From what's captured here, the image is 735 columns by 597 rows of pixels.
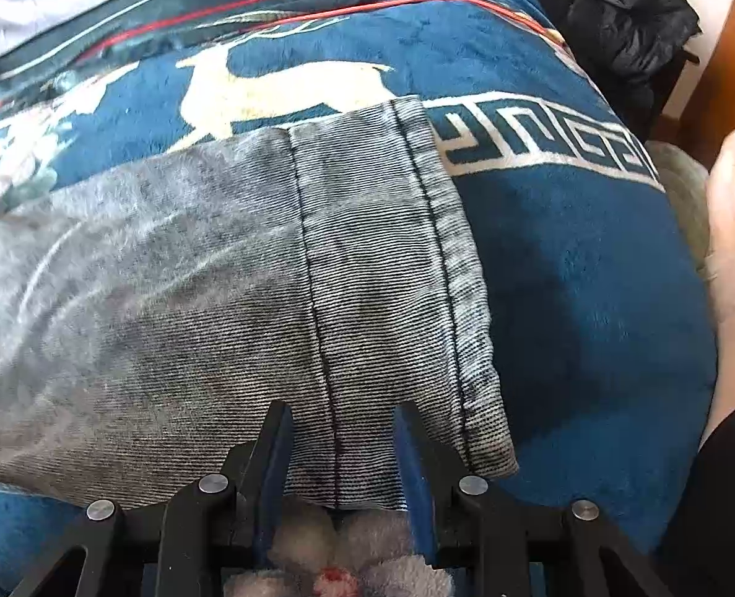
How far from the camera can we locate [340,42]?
248 mm

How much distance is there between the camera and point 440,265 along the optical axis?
0.136m

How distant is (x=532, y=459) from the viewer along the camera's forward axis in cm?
12.6

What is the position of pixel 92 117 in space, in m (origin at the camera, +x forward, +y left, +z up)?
(0.246, 0.241, 0.167)

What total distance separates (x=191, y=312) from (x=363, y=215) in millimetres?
76

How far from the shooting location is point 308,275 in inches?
5.47

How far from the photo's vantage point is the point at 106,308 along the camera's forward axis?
13.3 cm

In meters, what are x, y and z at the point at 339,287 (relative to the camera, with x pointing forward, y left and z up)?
(0.136, 0.010, 0.004)

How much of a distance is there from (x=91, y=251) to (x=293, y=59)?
19.9 cm

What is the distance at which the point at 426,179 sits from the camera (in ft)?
0.494

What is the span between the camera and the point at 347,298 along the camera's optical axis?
135mm

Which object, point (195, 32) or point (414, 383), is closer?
point (414, 383)

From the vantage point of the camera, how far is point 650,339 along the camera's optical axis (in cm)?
14.9

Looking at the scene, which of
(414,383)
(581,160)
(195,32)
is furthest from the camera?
(195,32)

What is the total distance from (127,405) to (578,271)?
0.200 m

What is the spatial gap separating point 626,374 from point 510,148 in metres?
0.128

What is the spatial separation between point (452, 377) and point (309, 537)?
0.248ft

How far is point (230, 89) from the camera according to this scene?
9.05 inches

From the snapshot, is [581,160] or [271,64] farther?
[271,64]

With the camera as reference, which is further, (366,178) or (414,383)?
(366,178)

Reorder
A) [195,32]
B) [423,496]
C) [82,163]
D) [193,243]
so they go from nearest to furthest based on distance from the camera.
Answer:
[423,496]
[193,243]
[82,163]
[195,32]

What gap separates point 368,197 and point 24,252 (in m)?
0.188

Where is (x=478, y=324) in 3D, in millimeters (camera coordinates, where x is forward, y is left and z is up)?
(124, -37, -8)
